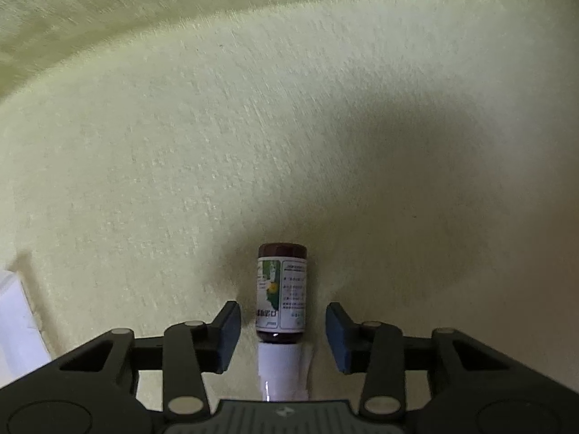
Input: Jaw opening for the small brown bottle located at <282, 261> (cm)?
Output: About 2.2 centimetres.
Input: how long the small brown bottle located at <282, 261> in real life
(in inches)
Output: About 1.8 inches.
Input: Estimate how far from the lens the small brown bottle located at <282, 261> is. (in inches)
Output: About 5.8 inches.
